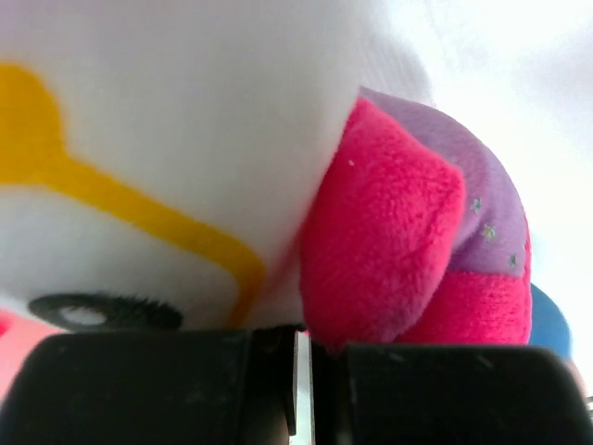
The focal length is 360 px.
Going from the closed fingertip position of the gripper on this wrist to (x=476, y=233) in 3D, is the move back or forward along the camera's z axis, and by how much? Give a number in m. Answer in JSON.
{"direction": "back", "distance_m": 0.060}

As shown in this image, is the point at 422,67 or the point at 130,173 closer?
the point at 130,173

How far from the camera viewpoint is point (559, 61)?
0.158m

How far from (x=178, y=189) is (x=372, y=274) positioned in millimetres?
39

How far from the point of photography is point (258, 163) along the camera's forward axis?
66mm

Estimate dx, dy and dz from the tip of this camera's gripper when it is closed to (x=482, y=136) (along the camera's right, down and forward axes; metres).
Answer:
(0.089, -0.062, 0.029)

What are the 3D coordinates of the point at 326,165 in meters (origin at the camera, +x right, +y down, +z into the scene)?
(0.005, -0.011, 0.071)

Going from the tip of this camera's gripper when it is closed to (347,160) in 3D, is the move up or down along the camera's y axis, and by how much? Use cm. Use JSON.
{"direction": "up", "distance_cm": 3.2}

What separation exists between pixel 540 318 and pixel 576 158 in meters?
0.082

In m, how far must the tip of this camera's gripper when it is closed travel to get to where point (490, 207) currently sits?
0.079

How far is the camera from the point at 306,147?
6.8 cm

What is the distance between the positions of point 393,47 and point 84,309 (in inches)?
6.10

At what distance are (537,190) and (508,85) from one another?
6.1cm

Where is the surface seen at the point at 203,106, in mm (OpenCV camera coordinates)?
(-17, -20, 61)

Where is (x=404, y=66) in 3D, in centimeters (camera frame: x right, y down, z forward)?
(4.7, -7.1, 16.3)

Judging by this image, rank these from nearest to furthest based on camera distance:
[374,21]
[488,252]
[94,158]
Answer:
[94,158], [488,252], [374,21]

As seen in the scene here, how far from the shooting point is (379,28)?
0.156 meters

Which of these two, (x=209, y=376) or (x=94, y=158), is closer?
(x=209, y=376)

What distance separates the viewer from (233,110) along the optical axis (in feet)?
0.205

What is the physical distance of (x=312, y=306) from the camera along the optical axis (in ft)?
0.240

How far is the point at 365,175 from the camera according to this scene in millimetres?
71

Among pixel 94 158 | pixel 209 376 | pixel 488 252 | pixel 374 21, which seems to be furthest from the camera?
pixel 374 21

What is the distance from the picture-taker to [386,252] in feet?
0.225

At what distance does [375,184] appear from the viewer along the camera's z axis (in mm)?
70

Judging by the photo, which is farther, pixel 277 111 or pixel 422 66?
pixel 422 66
